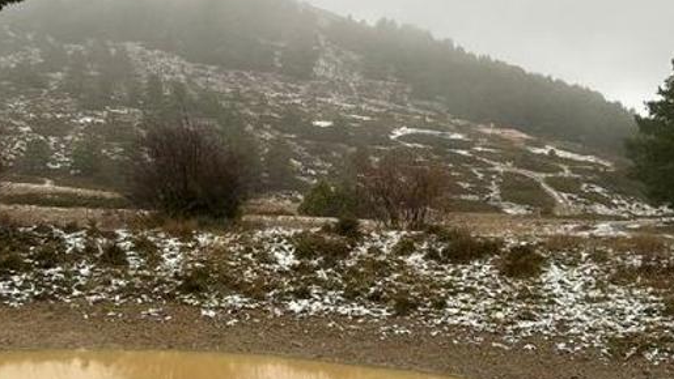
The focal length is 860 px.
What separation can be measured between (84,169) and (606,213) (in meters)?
44.3

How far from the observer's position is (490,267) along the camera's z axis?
915 inches

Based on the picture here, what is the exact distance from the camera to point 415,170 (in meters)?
31.4

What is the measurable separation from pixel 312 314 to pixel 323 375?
3773 millimetres

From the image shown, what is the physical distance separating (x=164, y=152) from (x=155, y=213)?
2.74m

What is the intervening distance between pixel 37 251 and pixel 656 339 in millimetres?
15711

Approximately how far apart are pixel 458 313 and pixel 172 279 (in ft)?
24.2

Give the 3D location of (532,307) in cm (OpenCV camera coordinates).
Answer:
(467, 285, 2068)

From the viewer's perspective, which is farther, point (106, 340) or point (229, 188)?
point (229, 188)

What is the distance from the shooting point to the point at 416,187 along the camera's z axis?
30005 millimetres

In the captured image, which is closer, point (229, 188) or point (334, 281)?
point (334, 281)

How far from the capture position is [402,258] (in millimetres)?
24043

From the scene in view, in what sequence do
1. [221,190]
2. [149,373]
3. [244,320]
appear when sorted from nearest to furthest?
[149,373] < [244,320] < [221,190]

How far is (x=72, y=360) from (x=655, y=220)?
41.0 meters

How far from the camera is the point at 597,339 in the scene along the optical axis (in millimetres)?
18840

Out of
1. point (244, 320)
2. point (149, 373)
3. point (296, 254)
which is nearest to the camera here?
point (149, 373)

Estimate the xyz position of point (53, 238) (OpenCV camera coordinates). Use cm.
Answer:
(-801, 139, 2395)

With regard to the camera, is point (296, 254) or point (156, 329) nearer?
point (156, 329)

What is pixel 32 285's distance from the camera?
21338mm

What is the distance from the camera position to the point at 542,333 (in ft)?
63.3

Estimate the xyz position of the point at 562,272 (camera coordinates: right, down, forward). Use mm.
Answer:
(5899, 2187, 22653)

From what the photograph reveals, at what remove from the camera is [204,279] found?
870 inches

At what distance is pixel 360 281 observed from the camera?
22.5 meters
